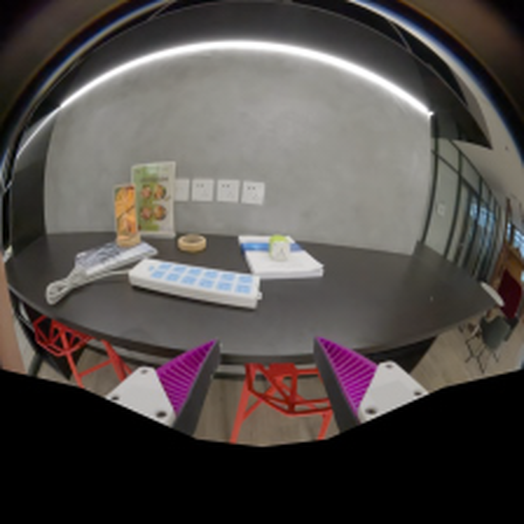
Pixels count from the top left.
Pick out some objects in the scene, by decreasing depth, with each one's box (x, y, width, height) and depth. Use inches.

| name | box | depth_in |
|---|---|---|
| white wall socket | [241, 180, 23, 26] | 31.0 |
| white wall socket | [218, 180, 23, 24] | 30.4 |
| white wall socket | [192, 178, 23, 23] | 30.1 |
| white wall socket | [175, 178, 14, 23] | 29.4 |
| tape roll | [178, 234, 28, 19] | 29.1 |
| green menu sign | [131, 161, 44, 78] | 27.0 |
| white paper stack | [239, 236, 84, 42] | 24.1 |
| orange sign card | [115, 185, 25, 61] | 22.1 |
| white power strip | [129, 260, 133, 49] | 17.5 |

